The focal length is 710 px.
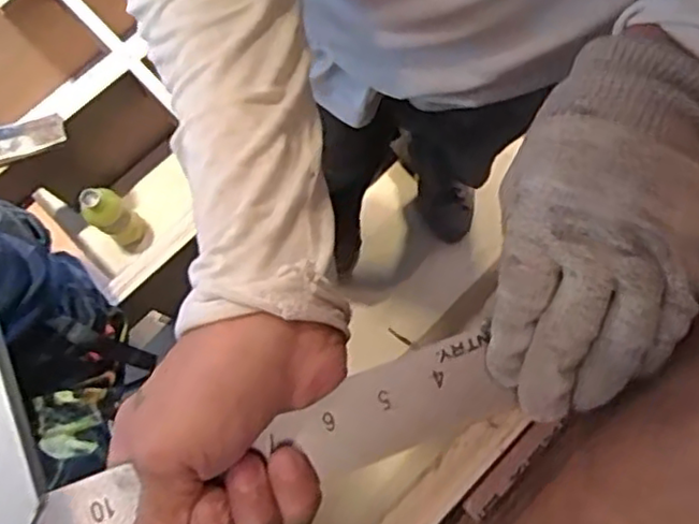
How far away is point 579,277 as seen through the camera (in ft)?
0.867

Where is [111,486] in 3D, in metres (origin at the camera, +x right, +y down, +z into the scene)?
(-0.098, 0.091, 0.303)

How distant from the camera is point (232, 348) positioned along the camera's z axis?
0.897 feet

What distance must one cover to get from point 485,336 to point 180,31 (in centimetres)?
19.4

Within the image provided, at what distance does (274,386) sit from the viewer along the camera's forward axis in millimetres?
280

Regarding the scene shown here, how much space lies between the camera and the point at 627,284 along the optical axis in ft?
0.868

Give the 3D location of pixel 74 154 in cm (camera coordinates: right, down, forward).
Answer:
(-46.3, -18.5, 119.6)

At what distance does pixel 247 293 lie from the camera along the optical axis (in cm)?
27.7

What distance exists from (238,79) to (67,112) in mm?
853

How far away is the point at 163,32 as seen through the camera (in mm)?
325

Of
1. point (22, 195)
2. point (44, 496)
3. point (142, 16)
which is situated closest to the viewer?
point (44, 496)

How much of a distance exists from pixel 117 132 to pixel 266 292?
3.598ft

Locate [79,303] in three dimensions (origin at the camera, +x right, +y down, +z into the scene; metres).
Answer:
(-0.325, 0.047, 0.871)

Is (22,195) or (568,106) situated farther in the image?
(22,195)

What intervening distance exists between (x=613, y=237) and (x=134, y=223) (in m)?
1.162

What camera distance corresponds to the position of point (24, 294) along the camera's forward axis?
789 millimetres

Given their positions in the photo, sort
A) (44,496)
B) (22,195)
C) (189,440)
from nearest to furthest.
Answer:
(189,440) < (44,496) < (22,195)

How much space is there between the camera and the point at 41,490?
302 millimetres

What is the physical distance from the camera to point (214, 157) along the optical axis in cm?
30.4

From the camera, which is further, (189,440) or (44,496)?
(44,496)

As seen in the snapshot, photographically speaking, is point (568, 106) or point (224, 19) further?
point (224, 19)

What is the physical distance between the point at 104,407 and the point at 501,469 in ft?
2.201

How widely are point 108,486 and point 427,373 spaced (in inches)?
5.50
